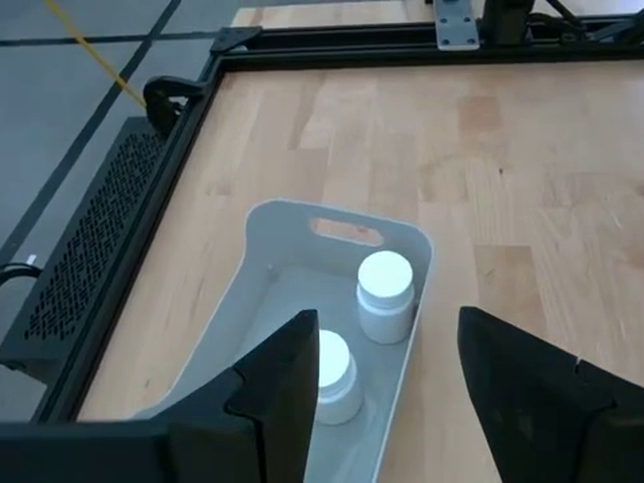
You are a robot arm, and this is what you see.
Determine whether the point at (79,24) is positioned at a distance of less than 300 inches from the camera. yes
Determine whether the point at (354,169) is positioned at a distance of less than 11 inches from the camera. no
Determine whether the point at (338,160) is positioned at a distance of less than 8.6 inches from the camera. no
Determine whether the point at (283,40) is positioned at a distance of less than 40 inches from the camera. yes
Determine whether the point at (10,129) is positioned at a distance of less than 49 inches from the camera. no
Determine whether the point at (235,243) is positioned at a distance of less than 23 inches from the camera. yes
